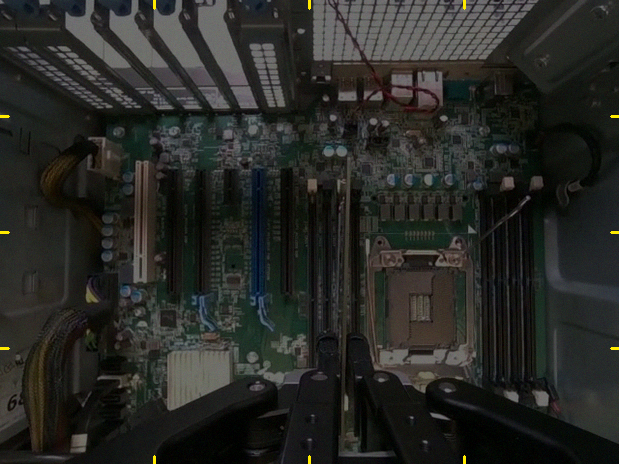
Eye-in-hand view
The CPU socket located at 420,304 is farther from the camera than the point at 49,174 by 62 mm.
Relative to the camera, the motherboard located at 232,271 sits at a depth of 278 mm.
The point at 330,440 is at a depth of 77 mm.
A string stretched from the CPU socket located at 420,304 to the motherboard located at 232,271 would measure 138 mm.
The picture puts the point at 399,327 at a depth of 273 mm.
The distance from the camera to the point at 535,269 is 274 mm.
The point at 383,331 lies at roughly 273 mm from the camera.
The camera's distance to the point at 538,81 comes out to 230 mm.
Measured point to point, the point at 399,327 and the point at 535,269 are 107 mm apart.
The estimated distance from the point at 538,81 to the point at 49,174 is 292 mm.
